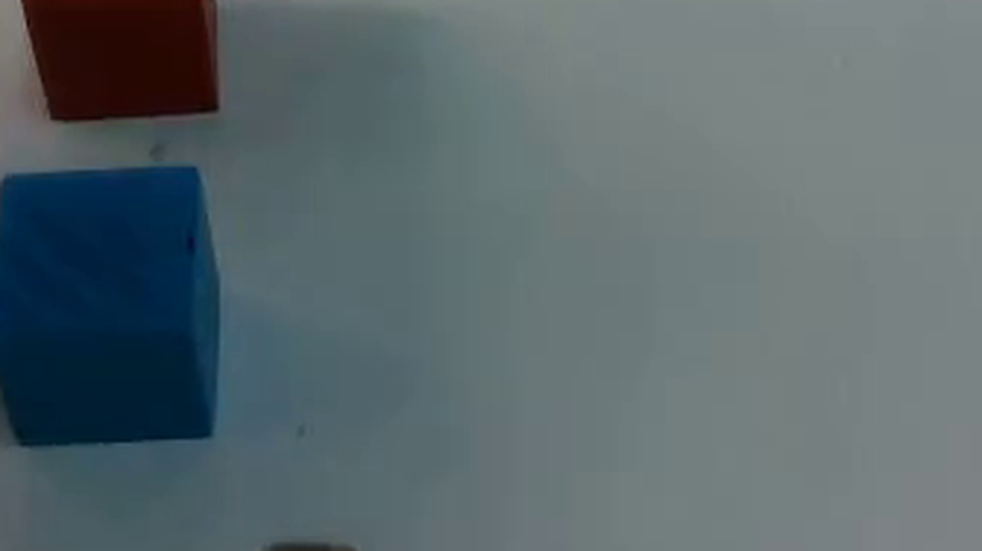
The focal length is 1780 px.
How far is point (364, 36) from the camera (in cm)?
54.9
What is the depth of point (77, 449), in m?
0.451
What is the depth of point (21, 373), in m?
0.424
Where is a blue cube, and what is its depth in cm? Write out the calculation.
Location: (101, 312)
Edges: (96, 170), (105, 439)
Size in pixels = sqrt((105 - 96)**2 + (439 - 170)**2) = 269 px
True size ~ 6.7 cm
Depth = focal length * true size / size in pixels = 1780 * 6.7 / 269 = 44.3 cm
